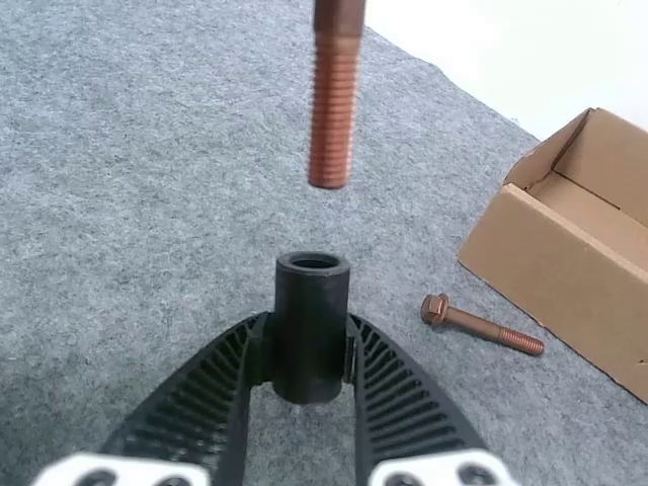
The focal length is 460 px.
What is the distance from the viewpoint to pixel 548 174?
41.4 centimetres

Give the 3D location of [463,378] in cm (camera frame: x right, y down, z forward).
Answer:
(7.1, 7.4, 25.0)

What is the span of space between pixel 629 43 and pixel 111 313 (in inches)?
17.59

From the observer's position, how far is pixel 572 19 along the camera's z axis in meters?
0.412

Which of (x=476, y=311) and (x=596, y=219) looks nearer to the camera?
(x=476, y=311)

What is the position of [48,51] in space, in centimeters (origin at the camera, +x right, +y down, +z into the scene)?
(-22.0, -14.8, 35.1)

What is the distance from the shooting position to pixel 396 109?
0.433 metres

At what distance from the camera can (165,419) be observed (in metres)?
0.085

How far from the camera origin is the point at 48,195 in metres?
0.260

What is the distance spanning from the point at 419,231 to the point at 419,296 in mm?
59

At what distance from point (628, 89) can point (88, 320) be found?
0.453 metres

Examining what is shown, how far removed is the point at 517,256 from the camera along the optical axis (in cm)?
28.2

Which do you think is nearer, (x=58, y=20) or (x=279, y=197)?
(x=279, y=197)

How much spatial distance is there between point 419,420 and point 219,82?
0.358 metres

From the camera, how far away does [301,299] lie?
0.386 ft

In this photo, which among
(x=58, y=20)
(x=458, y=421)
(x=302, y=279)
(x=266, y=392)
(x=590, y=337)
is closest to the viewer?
(x=458, y=421)

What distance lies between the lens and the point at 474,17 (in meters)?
0.472

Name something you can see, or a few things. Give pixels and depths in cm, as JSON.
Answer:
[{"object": "loose bolt", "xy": [481, 325], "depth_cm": 26.4}, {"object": "black cylindrical sleeve", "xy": [311, 323], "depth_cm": 11.9}]
